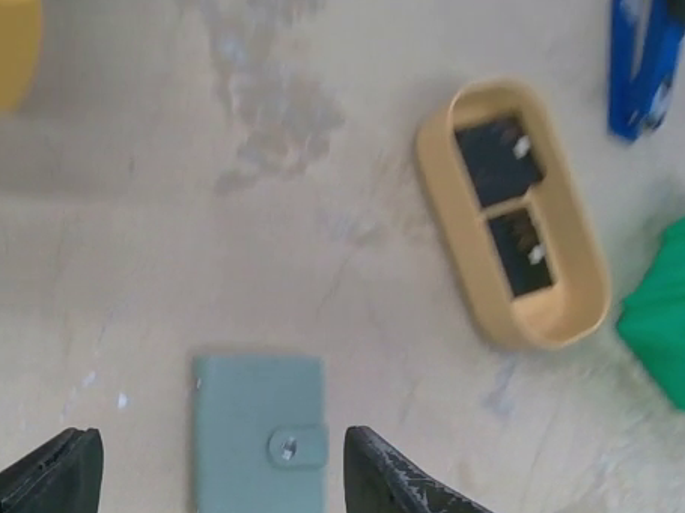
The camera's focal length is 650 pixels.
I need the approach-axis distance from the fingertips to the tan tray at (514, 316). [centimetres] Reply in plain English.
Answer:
The gripper's remaining advance to be level with the tan tray at (514, 316) is 21.2cm.
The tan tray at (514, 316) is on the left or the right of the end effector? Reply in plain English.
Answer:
Horizontally, the tan tray at (514, 316) is offset from the gripper to the right.
